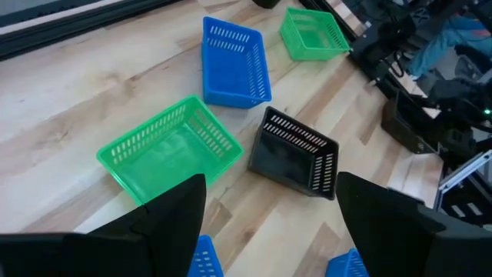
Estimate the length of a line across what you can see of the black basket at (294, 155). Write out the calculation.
Actual span ~ 11.2 cm
Opposite edges: (286, 185), (311, 128)
Span in pixels = sqrt((311 - 286)**2 + (185 - 128)**2) = 62 px
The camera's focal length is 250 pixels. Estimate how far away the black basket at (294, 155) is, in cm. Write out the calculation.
Distance = focal length * actual span / span in pixels = 250 * 11.2 / 62 = 45.2 cm
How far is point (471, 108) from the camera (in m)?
0.461
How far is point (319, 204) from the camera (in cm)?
45.9
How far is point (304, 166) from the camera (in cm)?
47.6
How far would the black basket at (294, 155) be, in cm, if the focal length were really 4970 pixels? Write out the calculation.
Distance = focal length * actual span / span in pixels = 4970 * 11.2 / 62 = 897.8 cm
